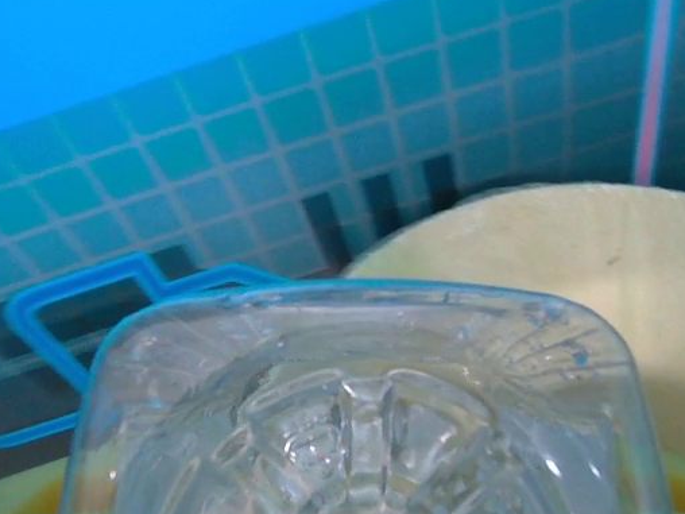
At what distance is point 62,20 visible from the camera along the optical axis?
0.882 feet

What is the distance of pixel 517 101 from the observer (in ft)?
1.086

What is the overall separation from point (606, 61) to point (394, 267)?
7.32 inches

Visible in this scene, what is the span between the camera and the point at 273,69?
29.9cm

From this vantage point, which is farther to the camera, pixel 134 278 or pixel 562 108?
pixel 134 278

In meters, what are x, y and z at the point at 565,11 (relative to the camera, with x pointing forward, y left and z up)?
(0.297, -0.129, 0.142)

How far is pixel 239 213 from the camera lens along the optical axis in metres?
0.358

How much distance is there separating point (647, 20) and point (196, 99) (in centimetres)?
27.2

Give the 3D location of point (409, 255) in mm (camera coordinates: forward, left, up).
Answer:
(304, -38, 1)

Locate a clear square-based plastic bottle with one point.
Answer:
(341,447)

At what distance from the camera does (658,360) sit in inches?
12.74

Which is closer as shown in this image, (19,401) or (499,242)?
(499,242)

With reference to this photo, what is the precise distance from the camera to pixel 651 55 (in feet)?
1.051

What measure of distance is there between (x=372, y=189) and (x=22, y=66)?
214mm

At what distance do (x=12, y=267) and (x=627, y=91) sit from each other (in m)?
0.425

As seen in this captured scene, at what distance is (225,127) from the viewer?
0.317 metres

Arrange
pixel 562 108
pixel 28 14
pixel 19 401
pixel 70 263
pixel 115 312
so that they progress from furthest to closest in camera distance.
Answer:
1. pixel 19 401
2. pixel 115 312
3. pixel 70 263
4. pixel 562 108
5. pixel 28 14

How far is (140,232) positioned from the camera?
357 mm
